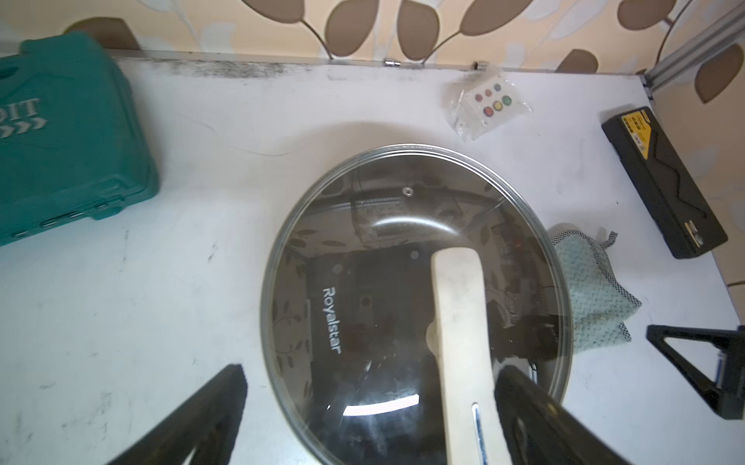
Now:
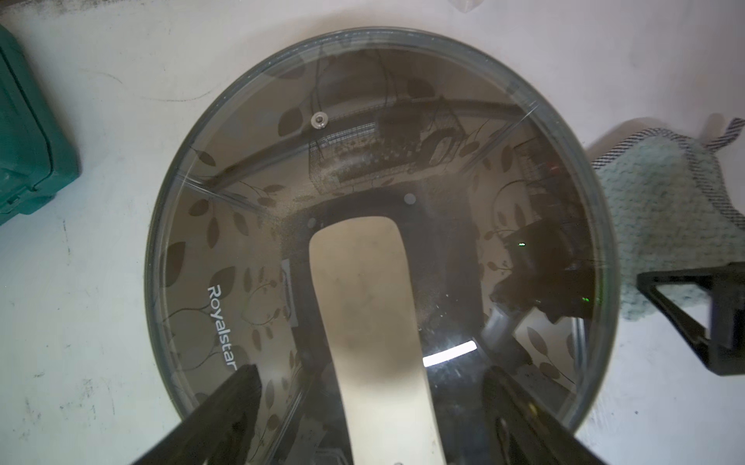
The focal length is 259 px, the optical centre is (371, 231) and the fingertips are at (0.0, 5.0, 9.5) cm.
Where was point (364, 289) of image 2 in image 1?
[464, 284]
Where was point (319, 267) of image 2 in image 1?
[440, 270]
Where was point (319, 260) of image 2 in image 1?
[440, 265]
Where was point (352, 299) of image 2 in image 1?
[458, 290]
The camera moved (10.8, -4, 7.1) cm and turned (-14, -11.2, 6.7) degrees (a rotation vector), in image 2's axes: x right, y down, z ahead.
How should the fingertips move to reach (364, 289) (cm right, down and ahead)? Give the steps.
Same point in image 1: (464, 284)
Lens distortion: small
Without the rotation = (464, 284) rotated by (14, 11.2, -6.7) degrees = (527, 207)
Disparity in x = 527 - 364 = 163 px
Pixels from centre = 527 - 371 = 156 px
Depth = (focal length * move right - pixels from centre * move ahead) / disparity = (259 * 10.8 - 156 * 7.1) / 163 = (2797.2 - 1107.6) / 163 = 1689.6 / 163 = 10.4 cm
Right of the camera = (x - centre x) * depth / focal length = (364 - 371) * 10.4 / 259 = -0.3 cm
Down from the camera = (y - centre y) * depth / focal length = (289 - 231) * 10.4 / 259 = 2.3 cm
Offset = (right, down, depth) - fingertips = (-0.3, 2.3, 10.4) - (0.0, 5.0, 9.5) = (-0.3, -2.7, 0.9) cm
Would closing now pinch that exact spot? no
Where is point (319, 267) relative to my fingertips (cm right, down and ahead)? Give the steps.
Same point in image 1: (440, 270)
Lens distortion: small
Without the rotation = (440, 270) rotated by (14, 11.2, -6.7) degrees = (498, 195)
Disparity in x = 498 - 319 = 179 px
Pixels from centre = 498 - 371 = 127 px
Depth = (focal length * move right - pixels from centre * move ahead) / disparity = (259 * 10.8 - 127 * 7.1) / 179 = (2797.2 - 901.7) / 179 = 1895.5 / 179 = 10.6 cm
Right of the camera = (x - centre x) * depth / focal length = (319 - 371) * 10.6 / 259 = -2.1 cm
Down from the camera = (y - centre y) * depth / focal length = (267 - 231) * 10.6 / 259 = 1.5 cm
Offset = (right, down, depth) - fingertips = (-2.1, 1.5, 10.6) - (0.0, 5.0, 9.5) = (-2.1, -3.5, 1.1) cm
Would closing now pinch that exact spot? no
